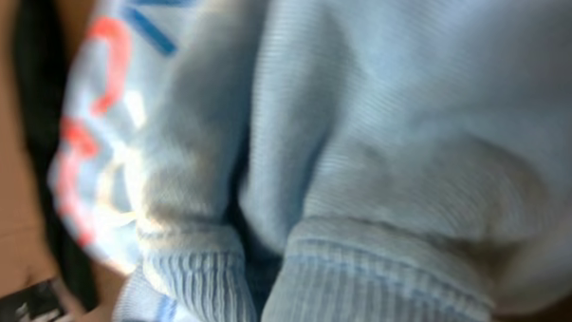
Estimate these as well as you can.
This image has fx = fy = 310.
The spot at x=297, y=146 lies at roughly 7.2 cm from the camera.
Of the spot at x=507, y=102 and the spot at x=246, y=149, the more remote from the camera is the spot at x=246, y=149.
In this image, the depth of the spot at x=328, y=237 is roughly 6.2 cm.
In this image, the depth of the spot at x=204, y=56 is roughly 8.2 cm.
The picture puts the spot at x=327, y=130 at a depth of 7.1 cm.
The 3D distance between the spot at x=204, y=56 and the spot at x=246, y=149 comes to 2.7 cm.
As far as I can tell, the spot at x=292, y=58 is 6.9 cm from the camera.
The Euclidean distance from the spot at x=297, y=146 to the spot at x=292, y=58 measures 2.0 cm.
